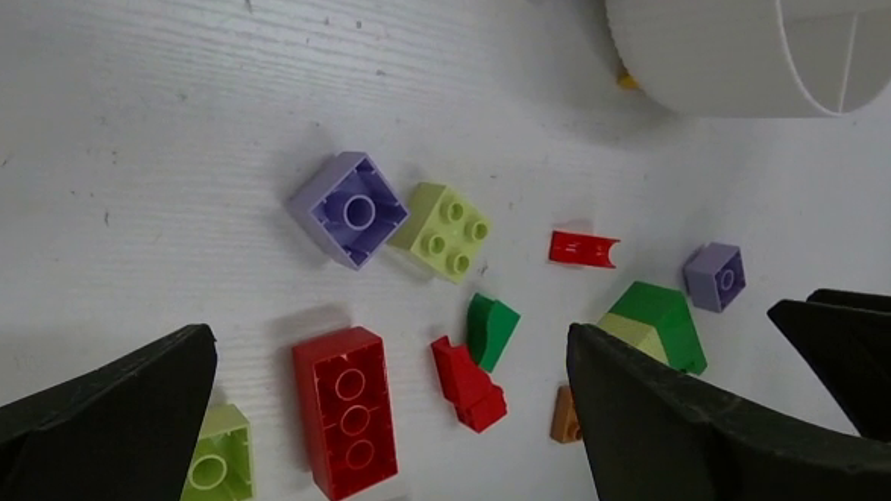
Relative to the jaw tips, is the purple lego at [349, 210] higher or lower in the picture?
higher
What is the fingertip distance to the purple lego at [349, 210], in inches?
~3.6 inches
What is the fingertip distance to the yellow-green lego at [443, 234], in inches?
~4.1 inches
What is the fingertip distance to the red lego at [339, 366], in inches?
~3.4 inches
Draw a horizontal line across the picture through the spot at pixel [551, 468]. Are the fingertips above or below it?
above
